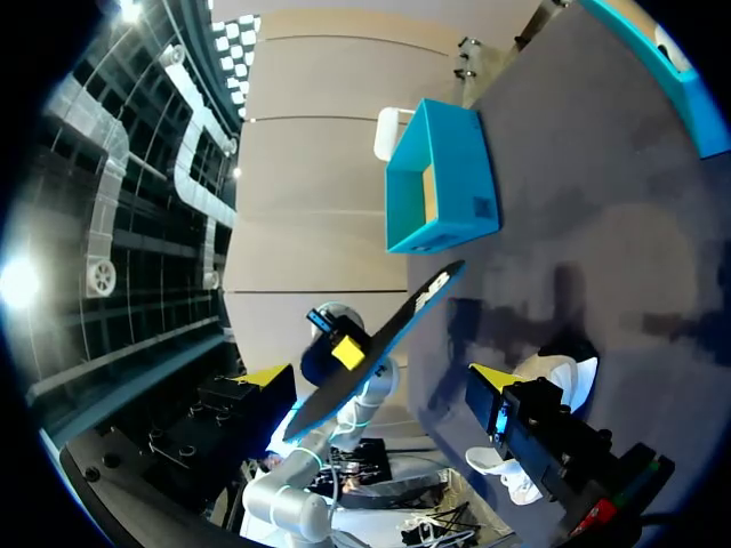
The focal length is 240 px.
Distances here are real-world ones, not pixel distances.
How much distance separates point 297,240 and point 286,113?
1.069 metres

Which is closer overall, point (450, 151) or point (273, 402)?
point (273, 402)

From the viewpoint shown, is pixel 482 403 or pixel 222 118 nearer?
pixel 482 403

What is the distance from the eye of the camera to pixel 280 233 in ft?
5.581

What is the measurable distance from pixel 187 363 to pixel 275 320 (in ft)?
14.616

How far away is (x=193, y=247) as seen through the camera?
4485 millimetres

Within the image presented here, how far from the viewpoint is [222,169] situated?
491.3 cm

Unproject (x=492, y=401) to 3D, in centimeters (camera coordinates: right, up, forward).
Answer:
(4.6, -5.0, 8.4)

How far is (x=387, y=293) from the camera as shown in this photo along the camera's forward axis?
1.767 meters

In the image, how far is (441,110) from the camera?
0.413 metres

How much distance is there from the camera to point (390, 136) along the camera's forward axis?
5.128 feet

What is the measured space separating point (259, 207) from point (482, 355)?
1.863m

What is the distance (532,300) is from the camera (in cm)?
34.5

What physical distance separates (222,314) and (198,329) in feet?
2.728

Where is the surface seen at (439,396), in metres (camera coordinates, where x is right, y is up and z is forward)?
(0.180, -0.366, 0.682)

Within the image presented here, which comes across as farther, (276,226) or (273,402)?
(276,226)

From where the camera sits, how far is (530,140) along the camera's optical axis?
0.307 m
